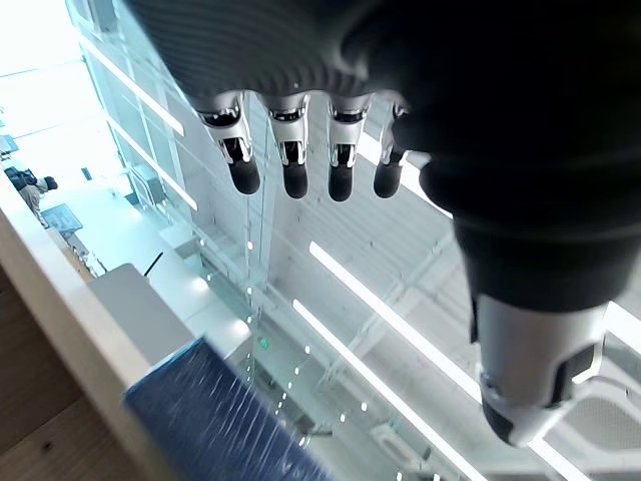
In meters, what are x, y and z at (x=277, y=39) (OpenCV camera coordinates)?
(-0.009, -0.036, 0.053)

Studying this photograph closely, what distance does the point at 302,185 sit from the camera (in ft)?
0.536

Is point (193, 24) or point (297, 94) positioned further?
point (297, 94)

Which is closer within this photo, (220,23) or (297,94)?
(220,23)

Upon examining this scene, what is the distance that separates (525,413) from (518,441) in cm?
3.0

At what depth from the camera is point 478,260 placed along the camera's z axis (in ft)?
0.212

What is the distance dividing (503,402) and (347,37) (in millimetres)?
119

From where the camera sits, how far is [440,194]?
61mm

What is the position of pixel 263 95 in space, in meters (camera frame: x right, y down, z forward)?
(-0.015, -0.035, 0.070)

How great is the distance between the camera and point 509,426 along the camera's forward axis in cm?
11.6

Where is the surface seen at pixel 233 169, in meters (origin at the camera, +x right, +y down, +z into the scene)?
(-0.043, -0.036, 0.137)

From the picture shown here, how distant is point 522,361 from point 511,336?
0.012 m

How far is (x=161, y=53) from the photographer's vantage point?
0.194 feet

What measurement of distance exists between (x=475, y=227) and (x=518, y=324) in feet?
0.112

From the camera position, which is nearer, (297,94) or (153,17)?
(153,17)

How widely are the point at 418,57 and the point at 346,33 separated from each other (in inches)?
0.49

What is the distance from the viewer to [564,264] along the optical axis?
0.054 metres

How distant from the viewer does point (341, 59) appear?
0.178 ft

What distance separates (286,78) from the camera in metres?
0.062

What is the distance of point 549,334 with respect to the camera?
7.6 cm

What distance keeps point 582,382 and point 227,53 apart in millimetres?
129
